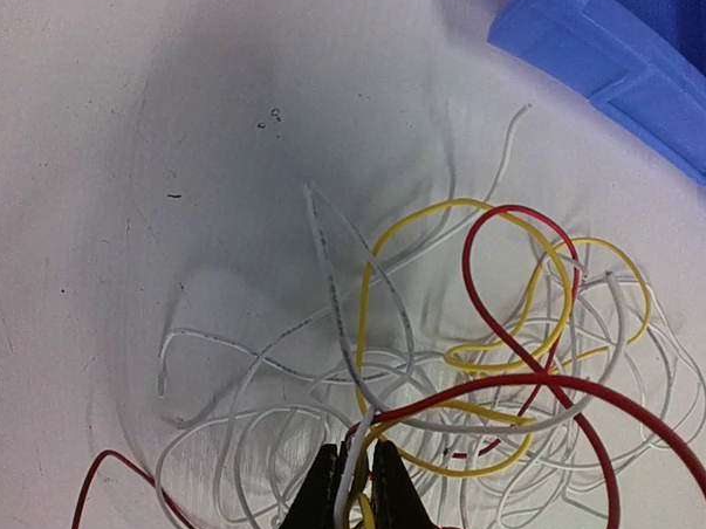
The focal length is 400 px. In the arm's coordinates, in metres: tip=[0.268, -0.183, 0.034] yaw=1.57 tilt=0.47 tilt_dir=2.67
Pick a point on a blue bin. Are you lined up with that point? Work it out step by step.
Blue bin: pixel (651, 50)
Going straight down, the gripper lands at: (334, 411)
Gap right in the image ≈ 0.077 m
Gap up in the image ≈ 0.110 m
Image right, in the arm's axes = (cos(yaw), sin(yaw)) = (cos(1.57), sin(1.57)) = (0.001, 1.000)
Image up, in the arm's axes = (-sin(yaw), cos(yaw)) = (-1.000, 0.001)
Move = gap right × image right + gap up × image up = 0.077 × (0.001, 1.000) + 0.110 × (-1.000, 0.001) = (-0.110, 0.077) m
Target = tip + move = (0.268, -0.183) + (-0.110, 0.077) = (0.158, -0.106) m
Length of the move = √((-0.110)² + 0.077²) = 0.134 m
Lined up (within 0.02 m)? 0.134 ≥ 0.02, so no
